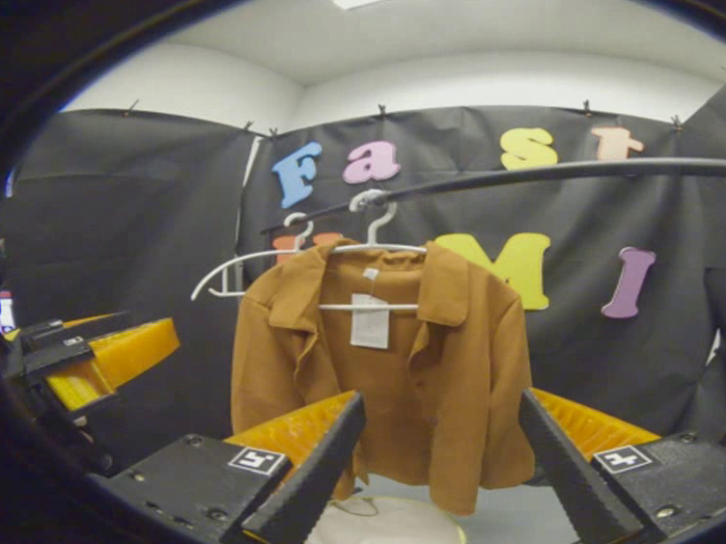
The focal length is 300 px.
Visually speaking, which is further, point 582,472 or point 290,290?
point 290,290

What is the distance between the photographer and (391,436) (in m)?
0.479

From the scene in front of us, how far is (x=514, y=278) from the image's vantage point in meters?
0.840

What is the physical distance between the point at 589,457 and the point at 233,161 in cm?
153.9

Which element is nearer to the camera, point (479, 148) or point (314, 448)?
point (314, 448)

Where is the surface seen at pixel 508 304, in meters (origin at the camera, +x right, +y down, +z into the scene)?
(0.208, 0.050, 0.384)

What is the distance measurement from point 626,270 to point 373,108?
1.318 m

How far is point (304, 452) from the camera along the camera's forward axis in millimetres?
86

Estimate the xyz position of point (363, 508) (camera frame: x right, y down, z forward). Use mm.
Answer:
(-70, 796, 594)

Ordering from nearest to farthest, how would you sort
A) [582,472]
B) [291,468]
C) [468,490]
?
[582,472] < [291,468] < [468,490]

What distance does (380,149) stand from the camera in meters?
1.027

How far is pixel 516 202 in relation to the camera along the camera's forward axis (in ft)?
2.713

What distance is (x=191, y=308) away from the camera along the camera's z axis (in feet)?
3.193

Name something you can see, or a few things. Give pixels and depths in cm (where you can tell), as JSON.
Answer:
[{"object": "jacket", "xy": [400, 392], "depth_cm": 45.0}, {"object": "round white hamper", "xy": [384, 535]}]

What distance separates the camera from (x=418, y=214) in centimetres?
97.7

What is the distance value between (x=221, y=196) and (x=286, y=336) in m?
1.062

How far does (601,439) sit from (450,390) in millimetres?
366

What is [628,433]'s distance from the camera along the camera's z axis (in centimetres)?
5.5
